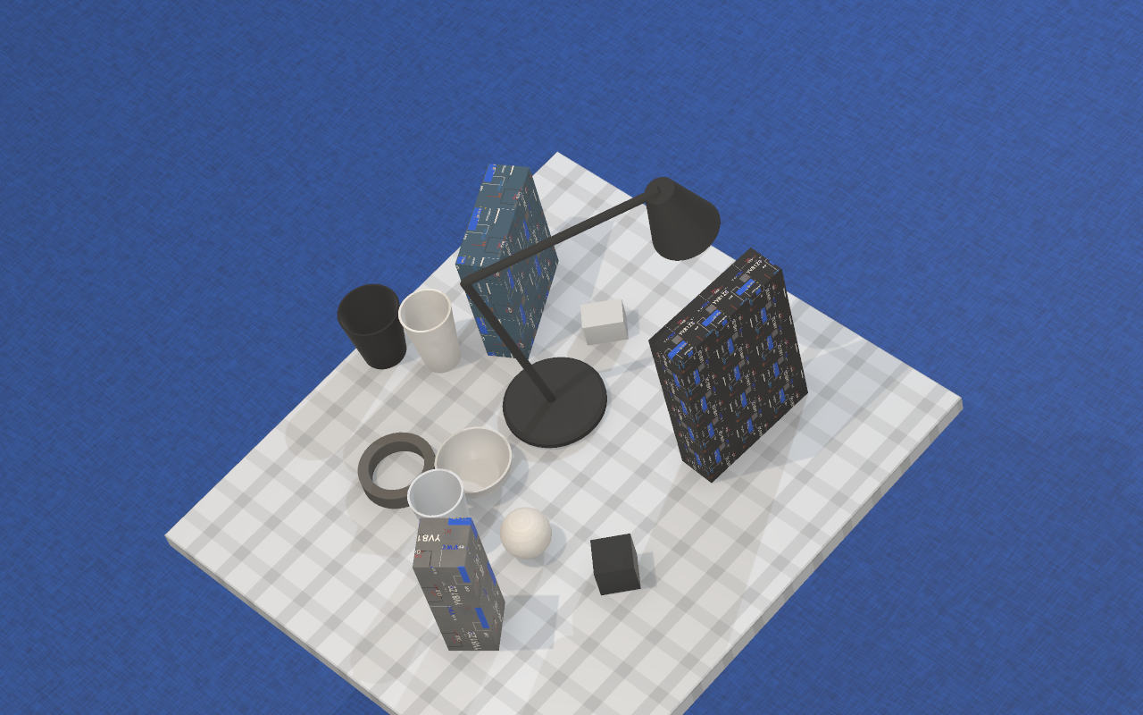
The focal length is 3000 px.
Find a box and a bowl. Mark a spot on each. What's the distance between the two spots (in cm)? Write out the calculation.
Box: at (730, 365), depth ≈ 374.6 cm
Bowl: at (476, 459), depth ≈ 396.1 cm
Offset in the image plane ≈ 34.8 cm
Depth offset = 396.1 - 374.6 = 21.5 cm
Distance = √(offset in the image plane² + depth offset²) = √(34.8² + 21.5²) = 40.9 cm
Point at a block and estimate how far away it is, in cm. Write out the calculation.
Location: (604, 322)
Edge pixels: (582, 325), (626, 318)
Apparent size = √((626 - 582)² + (325 - 318)²) = 45 px
True size ≈ 5.9 cm
Depth = focal length · true size / apparent size = 3000 · 5.9 / 45 = 393.3 cm
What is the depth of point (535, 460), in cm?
394.8
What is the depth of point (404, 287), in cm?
496.9
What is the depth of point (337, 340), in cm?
493.1
